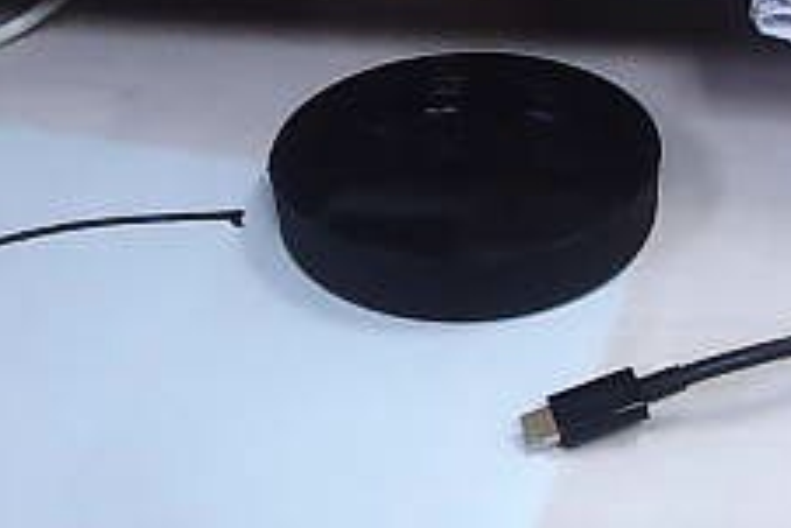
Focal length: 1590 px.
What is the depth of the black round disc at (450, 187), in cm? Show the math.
Physical size: about 9.5 cm
Edge pixels: (274, 187), (656, 187)
Size in the image = 656 - 274 = 382 px
Depth = focal length * physical size / size in the image = 1590 * 9.5 / 382 = 39.5 cm
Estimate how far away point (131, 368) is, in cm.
36.0
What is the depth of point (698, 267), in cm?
38.9
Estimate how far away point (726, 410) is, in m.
0.343
